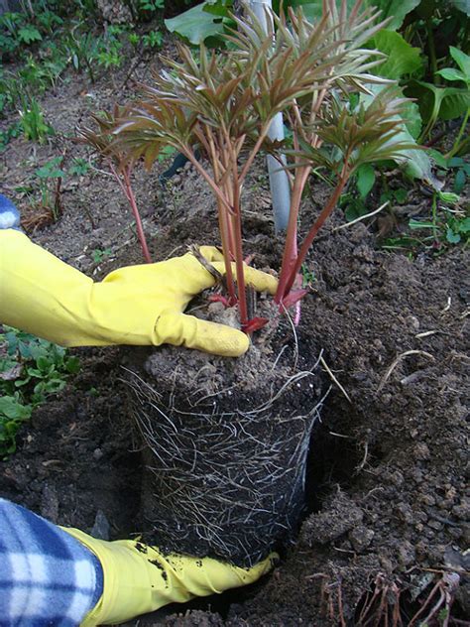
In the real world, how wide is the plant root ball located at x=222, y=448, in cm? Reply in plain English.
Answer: The plant root ball located at x=222, y=448 is roughly 18.6 cm across.
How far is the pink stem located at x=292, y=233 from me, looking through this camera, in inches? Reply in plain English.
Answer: The camera is separated from the pink stem located at x=292, y=233 by 32.0 in.
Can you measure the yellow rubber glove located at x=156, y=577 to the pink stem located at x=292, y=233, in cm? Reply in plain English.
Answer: The real-world distance between the yellow rubber glove located at x=156, y=577 and the pink stem located at x=292, y=233 is approximately 35.1 cm.
